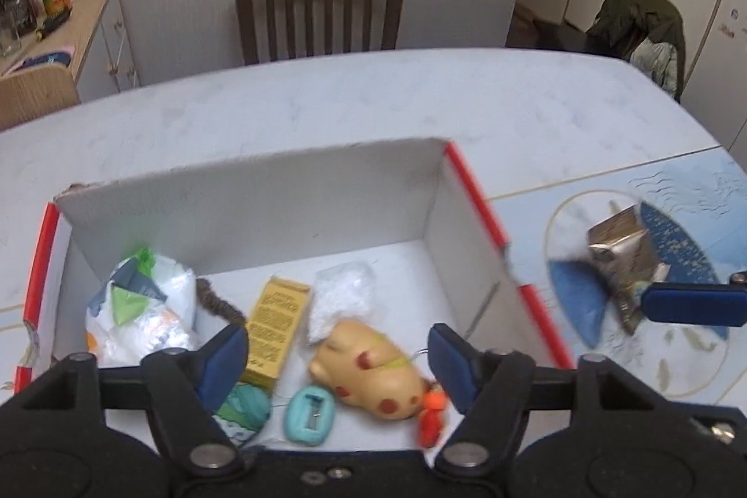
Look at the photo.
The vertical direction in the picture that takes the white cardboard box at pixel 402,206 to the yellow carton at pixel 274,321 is down.
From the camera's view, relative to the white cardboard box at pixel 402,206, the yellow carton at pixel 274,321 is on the left.
